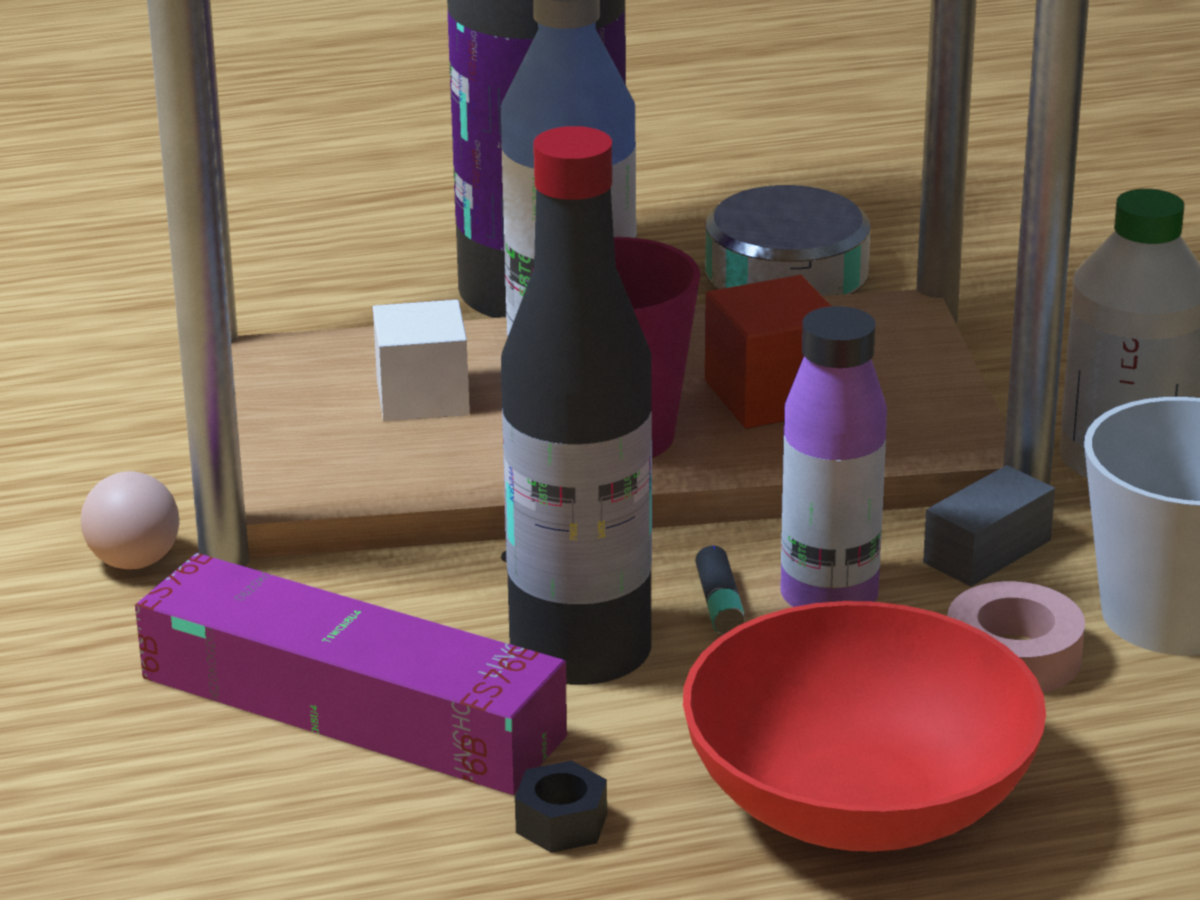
The distance separating the spot at (281, 134) and the nut at pixel (561, 806) is roughly 0.68 metres.
The camera is separated from the bottle at pixel (578, 430) by 1.14 metres.
The nearer to the camera, of the nut at pixel (561, 806) and the spot at (367, 380), is the nut at pixel (561, 806).
Looking through the camera, the can at pixel (788, 239) is about 1.48 metres away.
The distance from the camera to the spot at (290, 585) is 1.20 metres.
